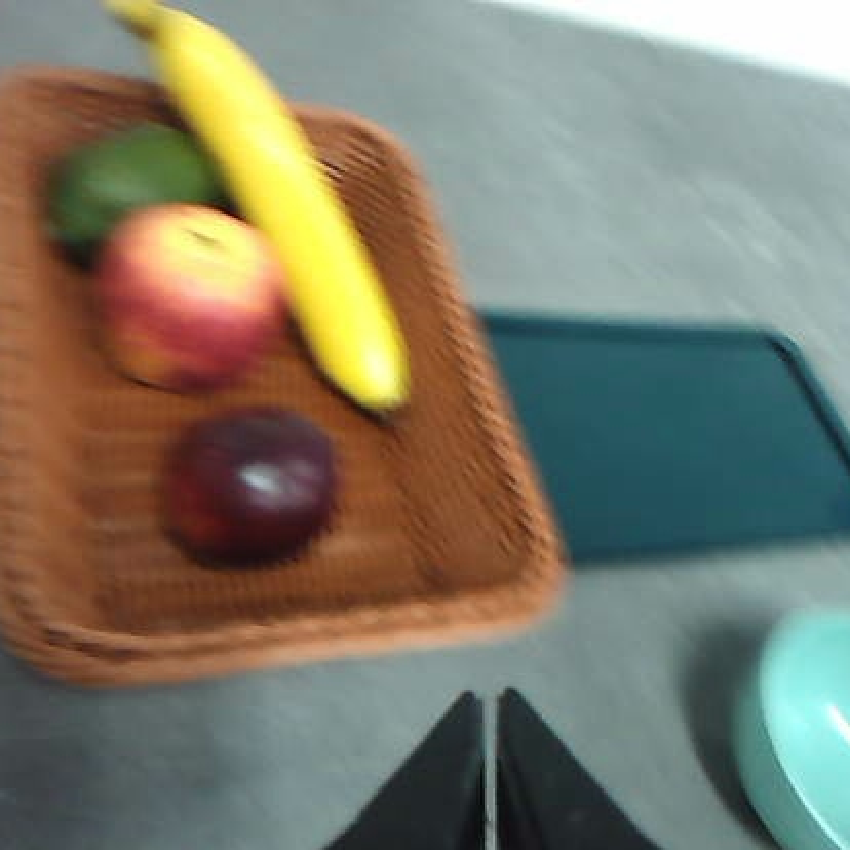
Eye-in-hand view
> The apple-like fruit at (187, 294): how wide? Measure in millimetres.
70
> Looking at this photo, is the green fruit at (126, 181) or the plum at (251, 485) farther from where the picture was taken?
green fruit
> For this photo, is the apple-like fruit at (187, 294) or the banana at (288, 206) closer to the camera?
apple-like fruit
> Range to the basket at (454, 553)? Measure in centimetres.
39
